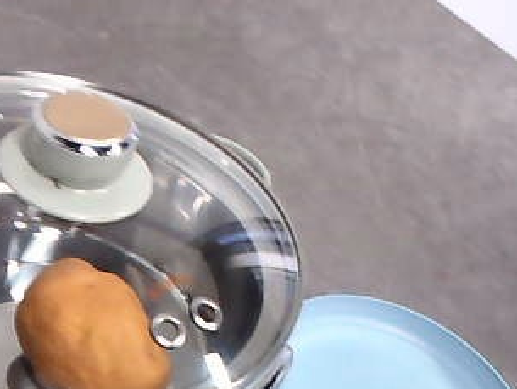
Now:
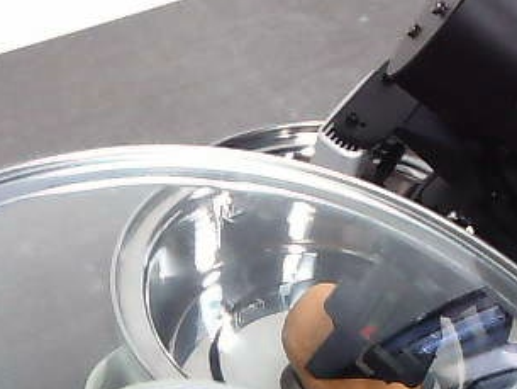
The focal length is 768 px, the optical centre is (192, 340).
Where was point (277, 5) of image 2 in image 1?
[13, 3]
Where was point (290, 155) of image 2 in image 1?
[32, 112]
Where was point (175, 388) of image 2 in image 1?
moved
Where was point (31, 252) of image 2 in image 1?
out of view
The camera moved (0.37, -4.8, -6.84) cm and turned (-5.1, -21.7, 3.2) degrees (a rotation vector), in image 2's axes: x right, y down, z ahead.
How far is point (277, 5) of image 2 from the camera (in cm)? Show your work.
Match in image 1: (13, 3)
Lens distortion: small
Corrected for the turn = (13, 3) rotated by (5.1, 21.7, -3.2) degrees = (286, -72)
Disparity in y = -72 - 5 = -77 px
Pixels from centre = -72 - 340 = -412 px
Depth = (focal length * move down - pixels from centre * move ahead) / disparity = (768 * (-4.8) - (-412) * (-6.84)) / (-77) = (-3686.4 - 2818.08) / (-77) = -6504.48 / (-77) = 84.5 cm
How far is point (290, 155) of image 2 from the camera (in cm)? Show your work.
Match in image 1: (32, 112)
Lens distortion: small
Corrected for the turn = (32, 112) rotated by (5.1, 21.7, -3.2) degrees = (311, 39)
Disparity in y = 39 - 155 = -116 px
Pixels from centre = 39 - 340 = -301 px
Depth = (focal length * move down - pixels from centre * move ahead) / disparity = (768 * (-4.8) - (-301) * (-6.84)) / (-116) = (-3686.4 - 2058.84) / (-116) = -5745.24 / (-116) = 49.5 cm
